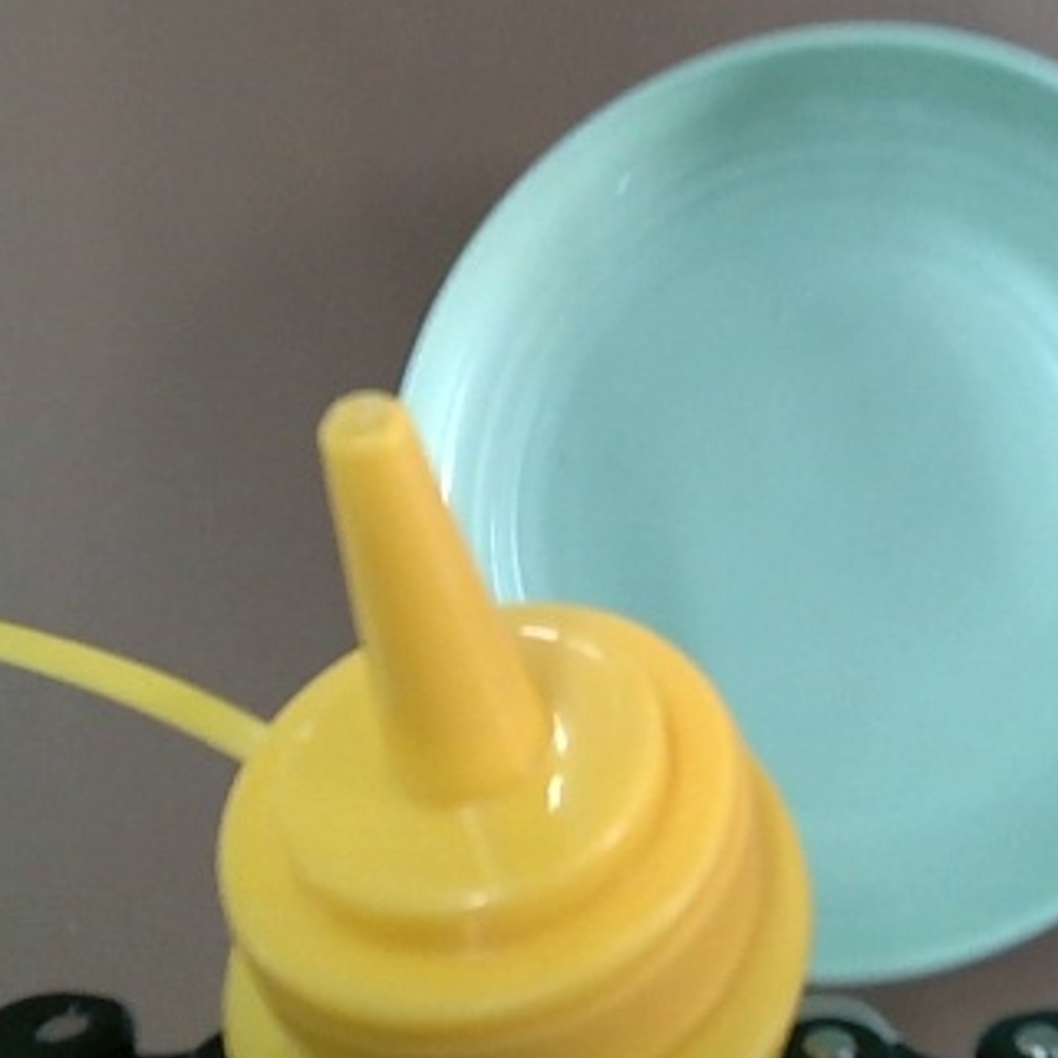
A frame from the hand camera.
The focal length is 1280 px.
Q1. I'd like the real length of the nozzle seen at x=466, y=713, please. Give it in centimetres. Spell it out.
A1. three centimetres

